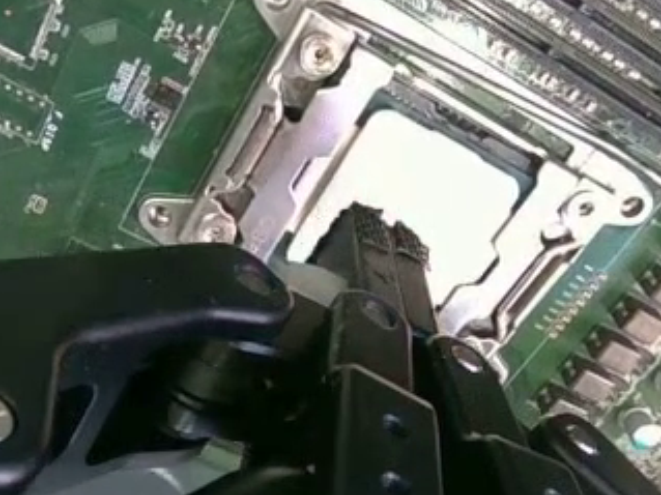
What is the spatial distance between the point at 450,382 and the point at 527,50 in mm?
87

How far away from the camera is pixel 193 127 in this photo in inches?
7.11

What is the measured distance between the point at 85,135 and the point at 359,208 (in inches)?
2.56

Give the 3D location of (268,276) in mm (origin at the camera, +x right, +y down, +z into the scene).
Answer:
(-9, 4, 114)

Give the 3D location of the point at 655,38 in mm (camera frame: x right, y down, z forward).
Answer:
(67, -43, 174)

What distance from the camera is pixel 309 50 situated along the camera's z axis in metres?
0.168

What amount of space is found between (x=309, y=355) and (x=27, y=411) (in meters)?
0.048

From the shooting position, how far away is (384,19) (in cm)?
17.0

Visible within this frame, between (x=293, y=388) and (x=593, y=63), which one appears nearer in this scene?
(x=293, y=388)

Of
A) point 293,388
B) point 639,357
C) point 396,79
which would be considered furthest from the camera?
point 639,357

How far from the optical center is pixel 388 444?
0.287 feet

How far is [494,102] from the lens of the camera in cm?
17.8

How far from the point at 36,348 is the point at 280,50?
4.13 inches

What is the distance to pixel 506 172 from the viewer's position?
181 mm

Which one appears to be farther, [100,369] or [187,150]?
[187,150]

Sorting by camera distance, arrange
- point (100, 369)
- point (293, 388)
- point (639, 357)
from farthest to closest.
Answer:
point (639, 357)
point (293, 388)
point (100, 369)

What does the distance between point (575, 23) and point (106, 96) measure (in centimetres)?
9.8

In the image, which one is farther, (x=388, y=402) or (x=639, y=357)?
(x=639, y=357)

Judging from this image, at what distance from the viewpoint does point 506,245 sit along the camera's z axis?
190 mm

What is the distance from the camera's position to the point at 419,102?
17.5 cm

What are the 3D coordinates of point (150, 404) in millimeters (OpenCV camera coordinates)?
(-23, 20, 104)

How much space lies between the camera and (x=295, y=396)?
4.32 inches

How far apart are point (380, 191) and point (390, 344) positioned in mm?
70
